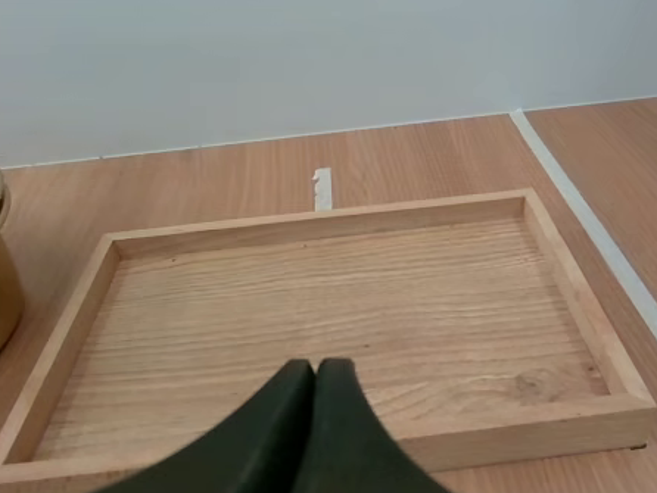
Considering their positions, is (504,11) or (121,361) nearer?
(121,361)

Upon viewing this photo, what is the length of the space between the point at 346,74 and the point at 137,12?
0.155m

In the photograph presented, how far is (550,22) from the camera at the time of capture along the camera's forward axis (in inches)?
16.35

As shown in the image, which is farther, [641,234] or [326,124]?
[326,124]

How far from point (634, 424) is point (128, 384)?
0.220 metres

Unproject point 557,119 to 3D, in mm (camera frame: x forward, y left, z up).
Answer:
(445, -186, 103)

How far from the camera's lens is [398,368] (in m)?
0.261

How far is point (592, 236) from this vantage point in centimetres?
32.6

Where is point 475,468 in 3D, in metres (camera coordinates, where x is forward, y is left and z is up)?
(0.225, -0.058, -0.089)

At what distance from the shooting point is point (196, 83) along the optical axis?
44.6cm

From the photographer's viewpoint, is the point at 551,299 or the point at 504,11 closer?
the point at 551,299

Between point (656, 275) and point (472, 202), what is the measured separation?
10.8 cm

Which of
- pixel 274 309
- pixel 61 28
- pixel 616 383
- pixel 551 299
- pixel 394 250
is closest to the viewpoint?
pixel 616 383

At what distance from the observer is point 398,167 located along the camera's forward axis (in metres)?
0.418

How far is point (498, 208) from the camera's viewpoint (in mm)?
332

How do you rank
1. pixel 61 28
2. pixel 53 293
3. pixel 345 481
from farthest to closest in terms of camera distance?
pixel 61 28
pixel 53 293
pixel 345 481

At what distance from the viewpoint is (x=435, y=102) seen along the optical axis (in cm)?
45.8

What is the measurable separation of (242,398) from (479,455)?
0.347 ft

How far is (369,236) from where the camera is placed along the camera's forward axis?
1.120 ft

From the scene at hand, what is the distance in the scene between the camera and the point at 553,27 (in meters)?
0.418

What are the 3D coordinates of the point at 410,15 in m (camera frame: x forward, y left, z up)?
(0.412, -0.060, 0.171)

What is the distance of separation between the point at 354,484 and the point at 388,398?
0.190 m

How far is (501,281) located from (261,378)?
13.2 cm
